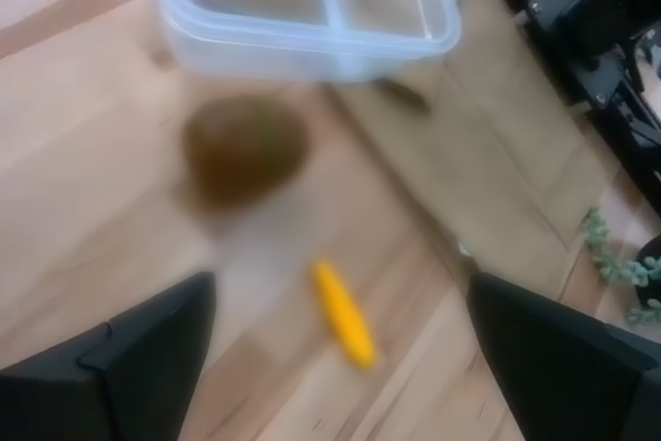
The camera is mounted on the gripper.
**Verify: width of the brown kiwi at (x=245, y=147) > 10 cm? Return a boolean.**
false

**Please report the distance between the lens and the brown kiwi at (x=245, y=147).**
18.6 cm

